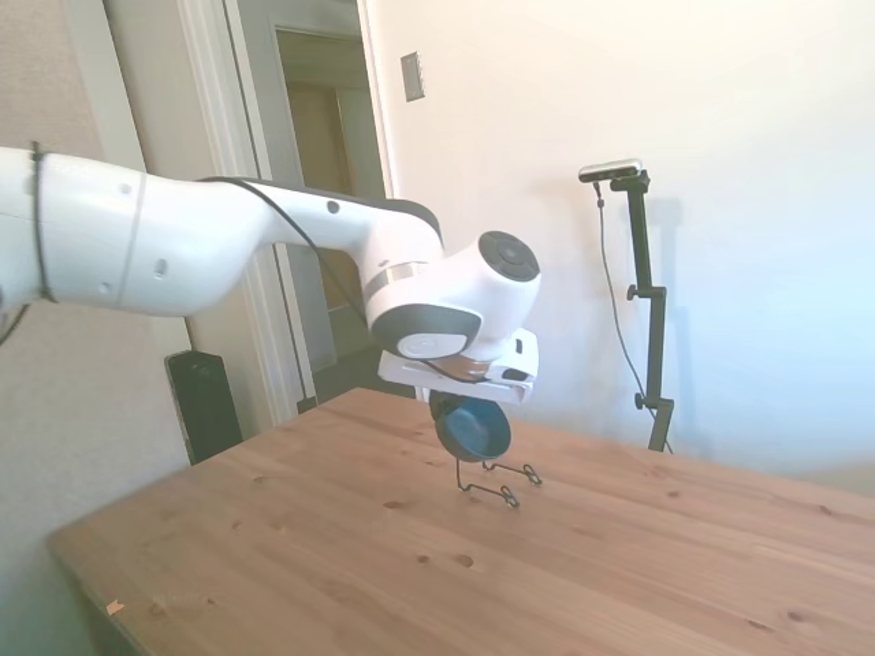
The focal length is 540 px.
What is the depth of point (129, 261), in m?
0.379
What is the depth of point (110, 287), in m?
0.385
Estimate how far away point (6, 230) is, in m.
0.346
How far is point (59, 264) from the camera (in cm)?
36.3
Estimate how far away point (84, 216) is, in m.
0.362
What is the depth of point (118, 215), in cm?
37.2
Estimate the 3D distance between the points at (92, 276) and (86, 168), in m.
0.077
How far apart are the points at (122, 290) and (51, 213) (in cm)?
6.5
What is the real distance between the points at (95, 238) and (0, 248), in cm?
5.3
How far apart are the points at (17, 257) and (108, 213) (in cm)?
6.1
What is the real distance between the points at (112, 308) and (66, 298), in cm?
3.1
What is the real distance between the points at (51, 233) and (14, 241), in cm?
2.1
